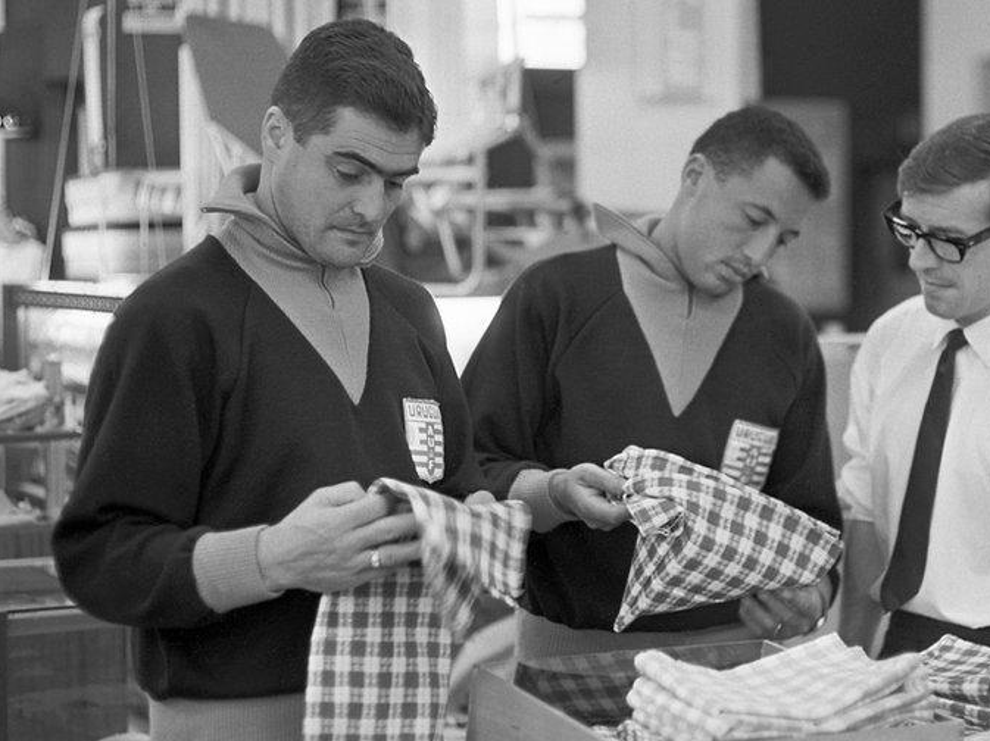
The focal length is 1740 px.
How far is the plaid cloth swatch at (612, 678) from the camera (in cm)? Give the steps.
Endpoints: (514, 675), (764, 653)
Physical size ≈ 32.0 cm
Apparent size = sqrt((764 - 514)^2 + (675 - 653)^2) = 251 px
Depth = focal length * physical size / apparent size = 1740 * 32.0 / 251 = 221.8 cm
